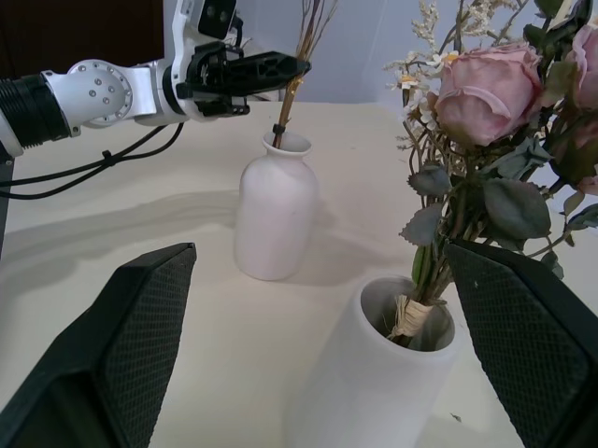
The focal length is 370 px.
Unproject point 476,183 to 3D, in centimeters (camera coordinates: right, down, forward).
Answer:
(7.8, -1.7, 15.6)

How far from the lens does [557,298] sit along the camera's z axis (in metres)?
0.066

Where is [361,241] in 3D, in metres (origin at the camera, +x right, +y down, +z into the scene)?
(0.082, 0.022, 0.453)

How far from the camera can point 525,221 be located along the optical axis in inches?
5.87

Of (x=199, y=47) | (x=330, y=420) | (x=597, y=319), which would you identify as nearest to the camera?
(x=597, y=319)

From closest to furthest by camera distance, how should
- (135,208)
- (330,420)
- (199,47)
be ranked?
(330,420)
(199,47)
(135,208)

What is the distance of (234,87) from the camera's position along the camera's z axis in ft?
0.980

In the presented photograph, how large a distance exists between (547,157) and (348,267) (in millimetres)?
283

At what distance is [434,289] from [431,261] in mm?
16

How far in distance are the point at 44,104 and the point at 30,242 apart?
0.497ft

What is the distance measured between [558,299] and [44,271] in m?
0.391

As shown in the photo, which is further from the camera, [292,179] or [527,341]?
[292,179]

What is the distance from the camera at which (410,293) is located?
7.76 inches

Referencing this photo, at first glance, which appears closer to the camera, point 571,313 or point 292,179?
point 571,313

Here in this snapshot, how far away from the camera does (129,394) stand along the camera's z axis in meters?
0.063

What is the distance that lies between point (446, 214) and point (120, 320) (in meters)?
0.149

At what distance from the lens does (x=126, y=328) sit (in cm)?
6.2

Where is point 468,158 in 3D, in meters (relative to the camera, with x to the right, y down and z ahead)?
(0.075, -0.028, 0.158)

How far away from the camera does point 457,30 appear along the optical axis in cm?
18.6

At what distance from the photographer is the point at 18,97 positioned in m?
0.276

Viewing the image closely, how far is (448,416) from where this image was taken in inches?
10.72

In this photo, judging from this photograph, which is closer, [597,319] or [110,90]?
[597,319]

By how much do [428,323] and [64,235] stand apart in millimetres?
363
